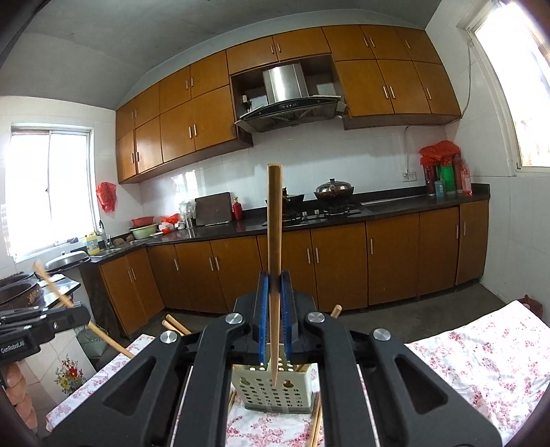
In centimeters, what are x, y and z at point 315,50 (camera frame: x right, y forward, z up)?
(34.3, 131.3, 145.0)

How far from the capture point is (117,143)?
1.897m

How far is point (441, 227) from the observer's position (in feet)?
3.847

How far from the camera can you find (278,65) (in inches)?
57.09

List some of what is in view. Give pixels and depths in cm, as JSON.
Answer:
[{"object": "holder", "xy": [275, 392], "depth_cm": 25.9}]

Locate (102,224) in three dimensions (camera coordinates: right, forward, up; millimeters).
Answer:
(-1775, 1658, -7)

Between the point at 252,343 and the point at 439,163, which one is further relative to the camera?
the point at 439,163

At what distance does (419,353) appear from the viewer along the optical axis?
32.2cm

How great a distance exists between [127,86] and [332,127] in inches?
96.35

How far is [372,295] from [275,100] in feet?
5.550

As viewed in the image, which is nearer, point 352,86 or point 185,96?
point 352,86

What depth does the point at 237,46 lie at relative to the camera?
1.429m

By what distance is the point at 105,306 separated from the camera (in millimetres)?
1269

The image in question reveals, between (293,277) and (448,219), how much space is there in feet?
4.066

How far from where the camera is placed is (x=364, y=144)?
1722mm

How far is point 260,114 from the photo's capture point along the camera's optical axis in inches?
57.50

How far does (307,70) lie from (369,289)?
1943 millimetres

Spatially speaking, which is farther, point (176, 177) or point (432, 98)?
point (176, 177)
